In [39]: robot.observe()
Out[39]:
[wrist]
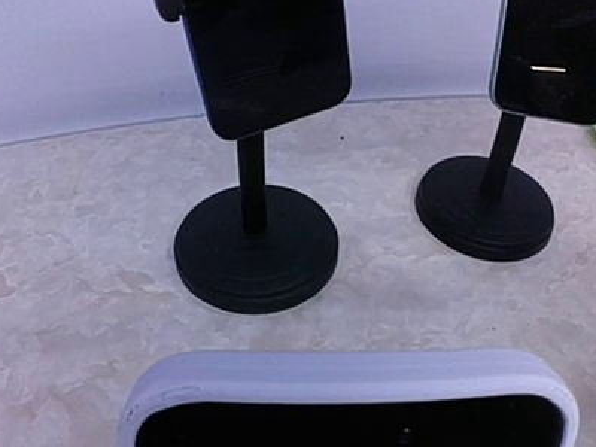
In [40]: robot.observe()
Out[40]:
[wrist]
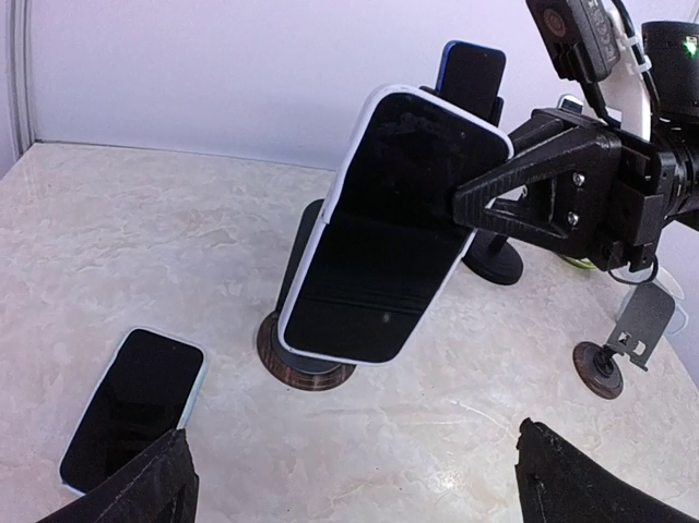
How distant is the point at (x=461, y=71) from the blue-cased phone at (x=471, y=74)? 1.3 centimetres
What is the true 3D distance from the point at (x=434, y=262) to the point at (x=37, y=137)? 65.6 centimetres
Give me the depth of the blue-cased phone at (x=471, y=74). 30.0 centimetres
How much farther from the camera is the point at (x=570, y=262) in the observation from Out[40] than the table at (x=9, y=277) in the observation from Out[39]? 29.1 centimetres
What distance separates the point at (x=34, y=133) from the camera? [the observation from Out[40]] 45.7 centimetres
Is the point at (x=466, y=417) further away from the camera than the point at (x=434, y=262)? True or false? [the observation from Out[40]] True
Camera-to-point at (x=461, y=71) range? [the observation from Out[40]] 29.4 centimetres
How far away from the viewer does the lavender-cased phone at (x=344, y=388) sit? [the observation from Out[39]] 6.9 centimetres
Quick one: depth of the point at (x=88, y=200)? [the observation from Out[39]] 40.5 centimetres
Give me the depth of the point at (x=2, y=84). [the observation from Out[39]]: 45.8 centimetres
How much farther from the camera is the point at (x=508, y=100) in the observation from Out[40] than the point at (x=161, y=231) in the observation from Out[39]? 22.0 centimetres
